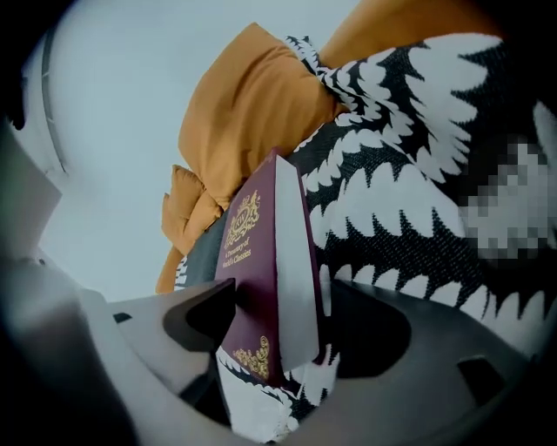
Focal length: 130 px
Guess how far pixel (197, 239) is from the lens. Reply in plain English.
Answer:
Around 71.2 cm.
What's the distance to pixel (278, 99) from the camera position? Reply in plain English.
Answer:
Close to 20.9 cm.
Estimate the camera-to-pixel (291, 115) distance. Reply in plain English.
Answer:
Its depth is about 21.9 cm.
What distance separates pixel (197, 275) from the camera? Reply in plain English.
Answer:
The camera is 46.1 cm from pixel (197, 275).
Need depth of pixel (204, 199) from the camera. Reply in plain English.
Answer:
It's about 55.5 cm away.
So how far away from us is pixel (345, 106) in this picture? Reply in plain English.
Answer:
18.0 cm or so.
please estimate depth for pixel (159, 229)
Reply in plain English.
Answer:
Close to 108.7 cm.
